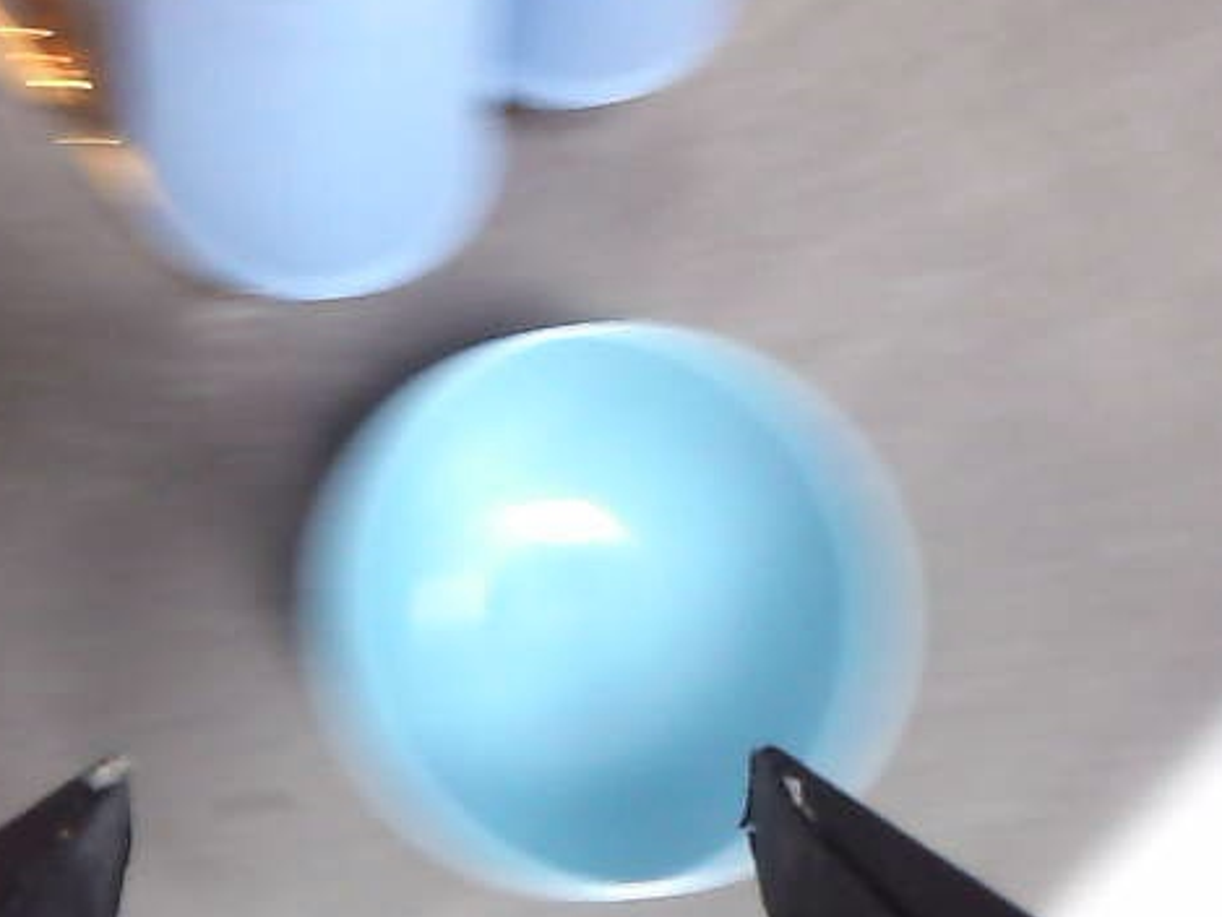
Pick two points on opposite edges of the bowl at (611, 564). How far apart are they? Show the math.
Real size ~ 12.5 cm
Opposite edges: (611, 324), (611, 900)
Size in the image = 900 - 324 = 576 px
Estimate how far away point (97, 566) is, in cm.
29.8
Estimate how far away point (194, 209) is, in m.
0.26
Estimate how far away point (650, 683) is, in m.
0.30
